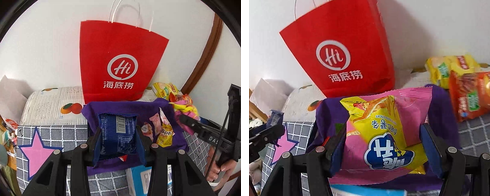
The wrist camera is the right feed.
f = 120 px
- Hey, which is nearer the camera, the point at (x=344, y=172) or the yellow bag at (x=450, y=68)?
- the point at (x=344, y=172)
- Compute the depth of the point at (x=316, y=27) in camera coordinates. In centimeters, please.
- ~21 cm
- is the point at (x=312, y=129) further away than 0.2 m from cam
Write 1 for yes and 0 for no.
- 1
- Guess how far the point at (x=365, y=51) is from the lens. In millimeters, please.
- ~242 mm
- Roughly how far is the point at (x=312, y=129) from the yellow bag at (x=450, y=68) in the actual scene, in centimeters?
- ~40 cm
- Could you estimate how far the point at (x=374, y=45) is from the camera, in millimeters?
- ~231 mm
